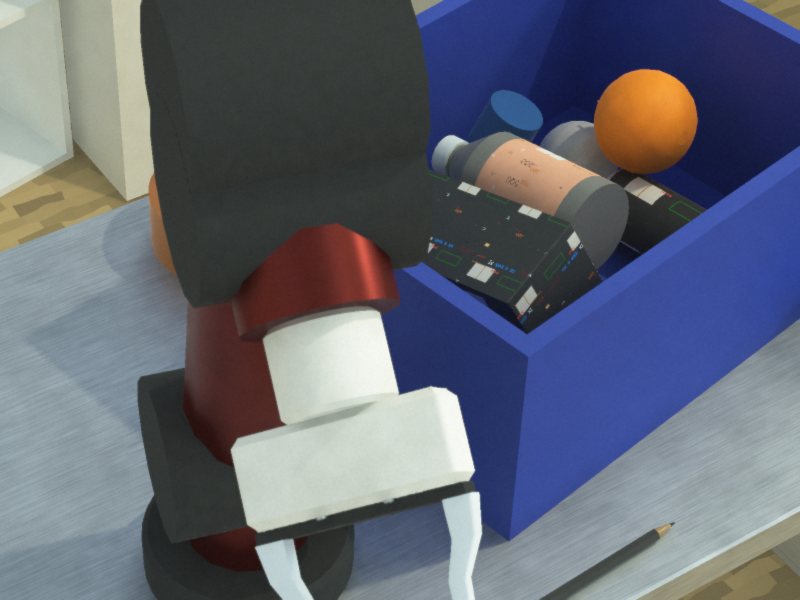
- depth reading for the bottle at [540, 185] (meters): 1.39
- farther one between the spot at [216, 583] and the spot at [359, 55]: spot at [216, 583]
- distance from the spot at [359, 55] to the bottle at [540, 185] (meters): 0.50
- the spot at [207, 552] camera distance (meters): 1.26
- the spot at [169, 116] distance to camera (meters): 0.93
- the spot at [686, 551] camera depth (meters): 1.34
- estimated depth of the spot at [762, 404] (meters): 1.44
